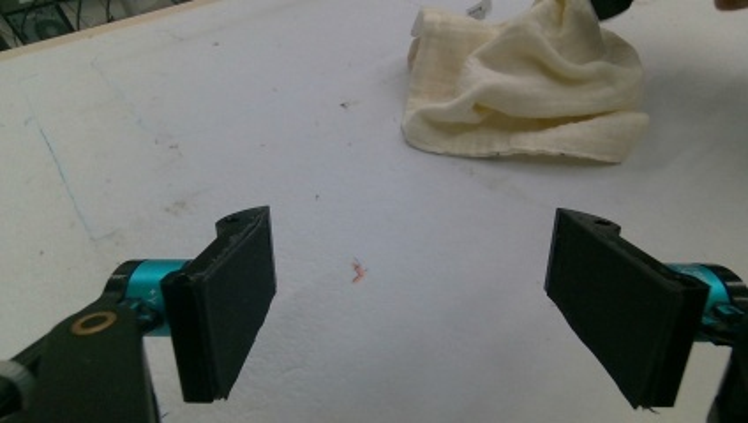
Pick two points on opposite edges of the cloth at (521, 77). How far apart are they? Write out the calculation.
Actual span ≈ 14.7 cm
Edges: (412, 74), (641, 82)
Apparent span = √((641 − 412)² + (82 − 74)²) = 229 px
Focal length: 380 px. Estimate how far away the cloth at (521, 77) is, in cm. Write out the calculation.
Depth = focal length × actual span ÷ apparent span = 380 × 14.7 ÷ 229 = 24.4 cm
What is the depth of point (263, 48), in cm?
33.1
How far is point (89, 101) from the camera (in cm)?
27.8
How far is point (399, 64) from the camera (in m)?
0.309
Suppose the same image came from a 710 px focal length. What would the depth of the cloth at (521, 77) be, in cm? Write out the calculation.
Depth = focal length × actual span ÷ apparent span = 710 × 14.7 ÷ 229 = 45.6 cm
